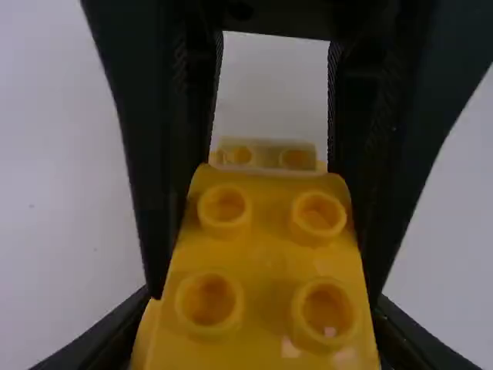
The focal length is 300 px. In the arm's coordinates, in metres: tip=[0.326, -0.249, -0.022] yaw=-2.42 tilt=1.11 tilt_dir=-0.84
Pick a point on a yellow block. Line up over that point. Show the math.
Yellow block: at (264, 292)
Where the gripper would land: (254, 297)
Offset right in the picture ≈ 0.002 m
Offset up in the picture ≈ -0.013 m
Picture right, in the arm's axes = (cos(yaw), sin(yaw)) = (cos(-2.42), sin(-2.42)) = (-0.751, -0.661)
Picture up, in the arm's axes = (-sin(yaw), cos(yaw)) = (0.661, -0.751)
Move = offset right × picture right + offset up × picture up = 0.002 × (-0.751, -0.661) + (-0.013) × (0.661, -0.751) = (-0.010, 0.008) m
Goal = tip + move = (0.326, -0.249) + (-0.010, 0.008) = (0.316, -0.241) m
Length of the move = √((-0.010)² + 0.008²) = 0.013 m
Lined up already (within 0.02 m)? 0.013 < 0.02, so yes
